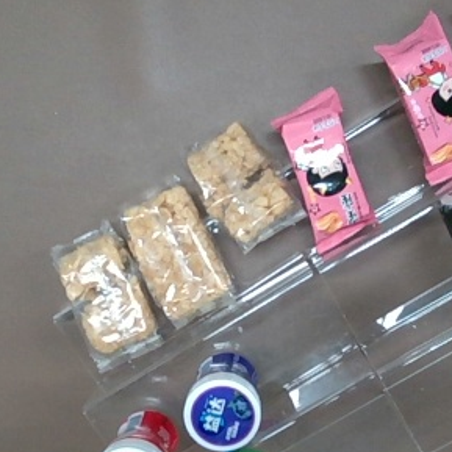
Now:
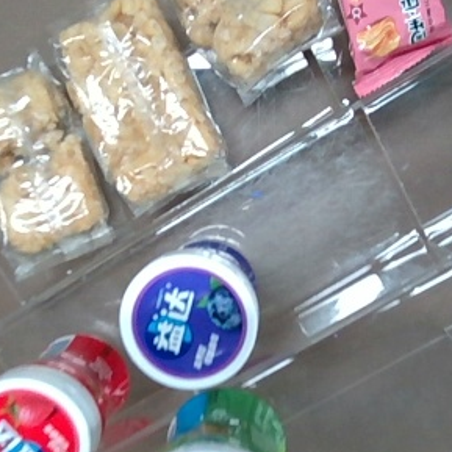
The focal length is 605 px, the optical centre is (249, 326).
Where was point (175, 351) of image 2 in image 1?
[215, 431]
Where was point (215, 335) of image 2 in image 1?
[237, 422]
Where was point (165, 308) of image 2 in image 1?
[209, 408]
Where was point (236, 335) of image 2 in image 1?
[249, 421]
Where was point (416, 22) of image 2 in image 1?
[351, 213]
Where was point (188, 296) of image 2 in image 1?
[222, 401]
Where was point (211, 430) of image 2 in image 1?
out of view
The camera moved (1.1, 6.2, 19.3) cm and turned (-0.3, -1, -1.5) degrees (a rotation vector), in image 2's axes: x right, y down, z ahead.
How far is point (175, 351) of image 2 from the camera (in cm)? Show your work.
Match in image 1: (215, 431)
Lens distortion: small
Without the rotation = (215, 431) rotated by (0.3, 1, 1.5) degrees = (223, 427)
Parallax in y = 427 − 351 = 76 px
Pixels from centre = 427 − 326 = 101 px
Depth = (focal length × move down − pixels from centre × move ahead) / parallax = (605 × 6.2 − 101 × 19.3) / 76 = (3751 − 1949.3) / 76 = 1801.7 / 76 = 23.7 cm
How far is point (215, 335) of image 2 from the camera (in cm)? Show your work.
Match in image 1: (237, 422)
Lens distortion: small
Without the rotation = (237, 422) rotated by (0.3, 1, 1.5) degrees = (245, 419)
Parallax in y = 419 − 335 = 84 px
Pixels from centre = 419 − 326 = 93 px
Depth = (focal length × move down − pixels from centre × move ahead) / parallax = (605 × 6.2 − 93 × 19.3) / 84 = (3751 − 1794.9) / 84 = 1956.1 / 84 = 23.3 cm
